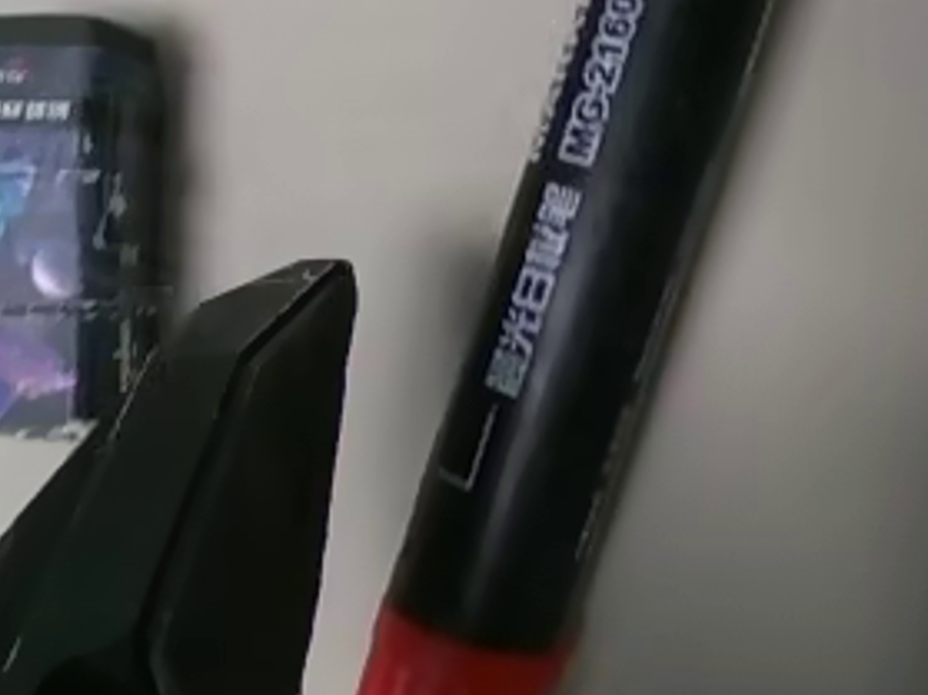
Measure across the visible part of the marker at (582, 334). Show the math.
Physical span ≈ 1.9 cm
Edge pixels: (487, 303), (667, 363)
Span in the image = √((667 − 487)² + (363 − 303)²) = 190 px
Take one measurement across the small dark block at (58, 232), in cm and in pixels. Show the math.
Physical span ≈ 4.2 cm
Edge pixels: (49, 436), (69, 18)
Span in the image = √((69 − 49)² + (436 − 18)²) = 418 px
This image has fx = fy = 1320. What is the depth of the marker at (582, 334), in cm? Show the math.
Distance = focal length × physical span / span in the image = 1320 × 1.9 / 190 = 13.2 cm
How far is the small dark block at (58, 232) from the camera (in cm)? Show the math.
Distance = focal length × physical span / span in the image = 1320 × 4.2 / 418 = 13.3 cm
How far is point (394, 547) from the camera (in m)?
0.14
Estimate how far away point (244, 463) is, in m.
0.09
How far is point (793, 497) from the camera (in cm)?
13.1
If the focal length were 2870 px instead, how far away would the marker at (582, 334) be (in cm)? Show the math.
Distance = focal length × physical span / span in the image = 2870 × 1.9 / 190 = 28.7 cm
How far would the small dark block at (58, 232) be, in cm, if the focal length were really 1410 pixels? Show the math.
Distance = focal length × physical span / span in the image = 1410 × 4.2 / 418 = 14.2 cm
